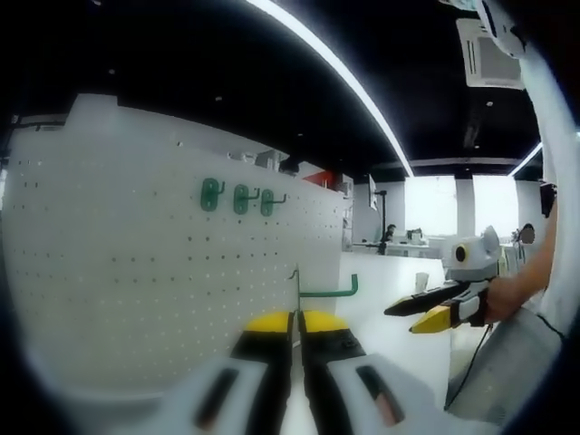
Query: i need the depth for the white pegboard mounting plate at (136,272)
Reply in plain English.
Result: Relative to the camera, the white pegboard mounting plate at (136,272) sits at a depth of 16.3 cm.
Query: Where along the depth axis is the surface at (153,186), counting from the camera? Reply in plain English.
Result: Along the camera's viewing axis, the surface at (153,186) is 18.0 cm out.
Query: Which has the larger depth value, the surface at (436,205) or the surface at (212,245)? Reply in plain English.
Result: Between the surface at (436,205) and the surface at (212,245), the object deeper in the scene is the surface at (436,205).
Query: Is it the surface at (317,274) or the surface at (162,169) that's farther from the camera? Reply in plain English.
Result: Between the surface at (317,274) and the surface at (162,169), the one lying at greater depth is the surface at (317,274).
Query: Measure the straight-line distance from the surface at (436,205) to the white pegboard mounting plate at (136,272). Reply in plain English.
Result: The segment joining the surface at (436,205) and the white pegboard mounting plate at (136,272) has a length of 594.6 cm.
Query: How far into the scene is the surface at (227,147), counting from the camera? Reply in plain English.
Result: The image puts the surface at (227,147) at a depth of 279.5 cm.
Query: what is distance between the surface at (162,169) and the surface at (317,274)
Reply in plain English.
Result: Straight-line distance, the surface at (162,169) to the surface at (317,274): 37.3 cm.
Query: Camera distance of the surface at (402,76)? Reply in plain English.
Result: The depth of the surface at (402,76) is 164.6 cm.
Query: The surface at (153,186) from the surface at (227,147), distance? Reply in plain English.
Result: The surface at (153,186) and the surface at (227,147) are 299.0 cm apart.
